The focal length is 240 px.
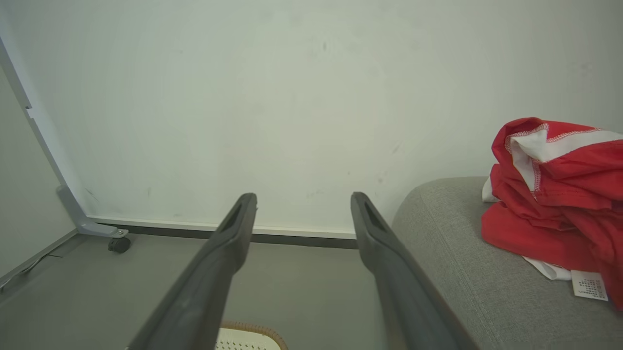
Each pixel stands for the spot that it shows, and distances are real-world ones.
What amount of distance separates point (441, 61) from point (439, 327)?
1.984 ft

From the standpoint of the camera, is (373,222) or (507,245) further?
(507,245)

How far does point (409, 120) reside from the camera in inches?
22.44

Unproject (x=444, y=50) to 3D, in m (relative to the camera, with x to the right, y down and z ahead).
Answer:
(0.280, -0.309, 0.491)

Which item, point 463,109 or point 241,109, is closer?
point 463,109

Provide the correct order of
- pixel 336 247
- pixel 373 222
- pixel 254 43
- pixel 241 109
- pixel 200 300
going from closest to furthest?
pixel 200 300, pixel 373 222, pixel 254 43, pixel 241 109, pixel 336 247

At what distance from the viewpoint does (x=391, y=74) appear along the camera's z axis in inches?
20.81

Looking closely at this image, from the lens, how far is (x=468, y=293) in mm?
280

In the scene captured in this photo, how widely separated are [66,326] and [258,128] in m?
0.735

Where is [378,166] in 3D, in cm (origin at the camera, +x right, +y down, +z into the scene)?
(17.9, -7.5, 63.7)

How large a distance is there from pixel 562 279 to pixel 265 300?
23.66 inches

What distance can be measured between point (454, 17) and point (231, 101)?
53.4cm

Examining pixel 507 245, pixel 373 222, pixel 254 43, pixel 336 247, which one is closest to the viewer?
pixel 373 222

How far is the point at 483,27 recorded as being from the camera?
0.460m

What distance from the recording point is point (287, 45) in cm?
53.2

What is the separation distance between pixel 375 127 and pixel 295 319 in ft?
1.726

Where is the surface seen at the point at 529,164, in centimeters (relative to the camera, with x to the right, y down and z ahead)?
(25.0, -3.5, 26.4)

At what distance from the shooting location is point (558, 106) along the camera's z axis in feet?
1.647

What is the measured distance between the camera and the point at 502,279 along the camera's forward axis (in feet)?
0.884

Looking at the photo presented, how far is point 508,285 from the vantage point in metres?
0.261

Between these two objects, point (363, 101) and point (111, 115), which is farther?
point (111, 115)

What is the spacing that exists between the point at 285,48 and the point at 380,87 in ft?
0.772

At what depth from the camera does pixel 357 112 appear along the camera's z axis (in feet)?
1.900
